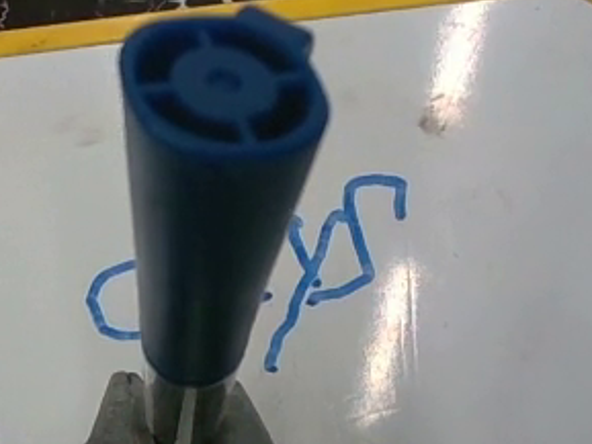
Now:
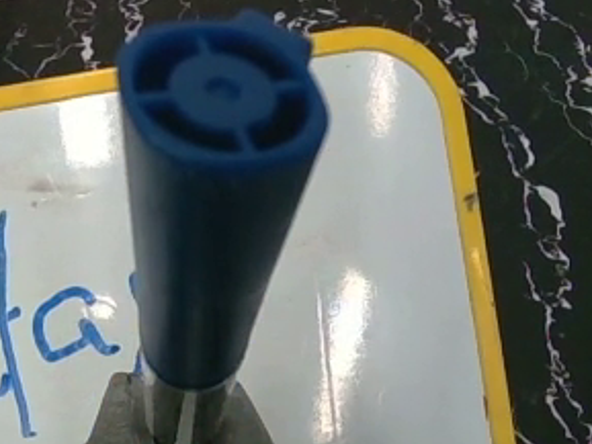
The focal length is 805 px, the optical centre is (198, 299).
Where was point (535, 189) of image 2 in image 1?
out of view
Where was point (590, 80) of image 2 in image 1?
out of view
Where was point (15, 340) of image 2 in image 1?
hidden
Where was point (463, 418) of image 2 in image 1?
out of view
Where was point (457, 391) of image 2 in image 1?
out of view
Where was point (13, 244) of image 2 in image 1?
hidden
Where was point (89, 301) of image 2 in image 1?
hidden
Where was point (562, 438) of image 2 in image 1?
out of view
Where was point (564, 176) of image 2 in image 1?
out of view
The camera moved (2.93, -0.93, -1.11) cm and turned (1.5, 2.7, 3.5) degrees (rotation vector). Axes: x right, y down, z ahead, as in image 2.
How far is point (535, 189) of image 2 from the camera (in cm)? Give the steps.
Match in image 1: out of view, so can't triangulate
Depth ≈ 43.8 cm
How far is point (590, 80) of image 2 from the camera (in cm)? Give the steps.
Match in image 1: out of view, so can't triangulate
Depth ≈ 48.7 cm
